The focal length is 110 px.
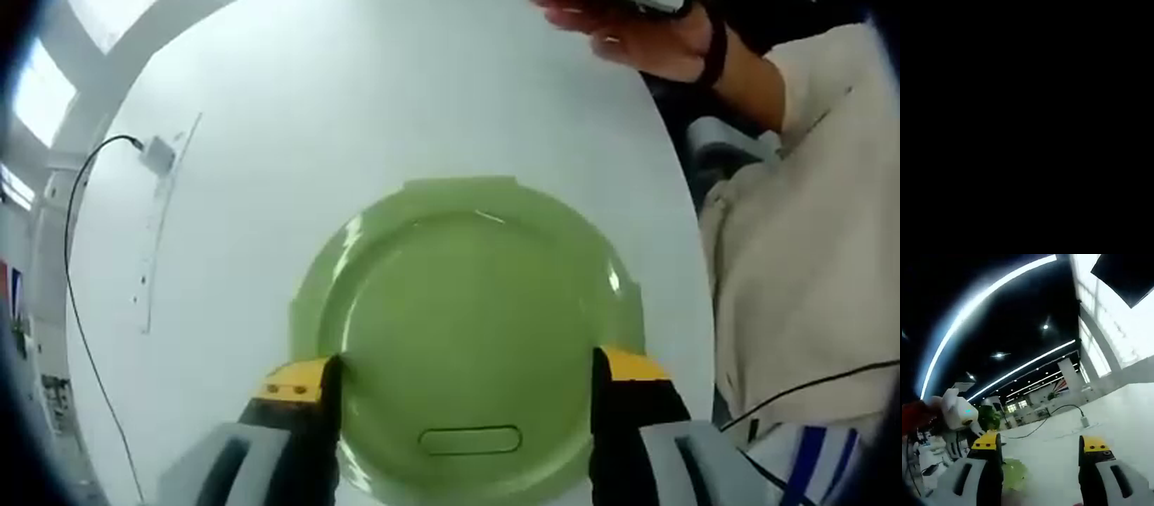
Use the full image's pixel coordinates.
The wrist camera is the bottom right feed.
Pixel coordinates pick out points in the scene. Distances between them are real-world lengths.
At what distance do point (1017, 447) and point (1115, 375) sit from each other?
238.5 cm

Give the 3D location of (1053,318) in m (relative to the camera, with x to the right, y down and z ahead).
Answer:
(0.642, -1.717, 2.673)

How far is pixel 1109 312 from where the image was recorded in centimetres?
107.0

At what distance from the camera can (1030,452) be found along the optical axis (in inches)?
15.70

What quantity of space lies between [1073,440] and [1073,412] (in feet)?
1.72

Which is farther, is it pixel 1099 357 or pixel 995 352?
pixel 995 352

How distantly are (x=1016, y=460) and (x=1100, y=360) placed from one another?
3.28 m

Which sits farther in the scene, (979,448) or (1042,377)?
(1042,377)

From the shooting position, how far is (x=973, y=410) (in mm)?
195

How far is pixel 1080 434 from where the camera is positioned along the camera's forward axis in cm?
37.0

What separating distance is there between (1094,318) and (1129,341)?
1053 mm

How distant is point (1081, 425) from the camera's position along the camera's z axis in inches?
18.36

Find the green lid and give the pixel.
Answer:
(1012,474)

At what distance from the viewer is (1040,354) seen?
4.26 m

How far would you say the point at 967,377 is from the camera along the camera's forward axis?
12.466 ft

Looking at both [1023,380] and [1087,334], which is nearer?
[1087,334]

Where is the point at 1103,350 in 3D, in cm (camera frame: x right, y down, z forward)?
(168.4, -70.6, 204.0)

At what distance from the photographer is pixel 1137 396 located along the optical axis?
359 mm

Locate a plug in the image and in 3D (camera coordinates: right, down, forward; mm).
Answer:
(1083, 421), at (242, 185, 425)
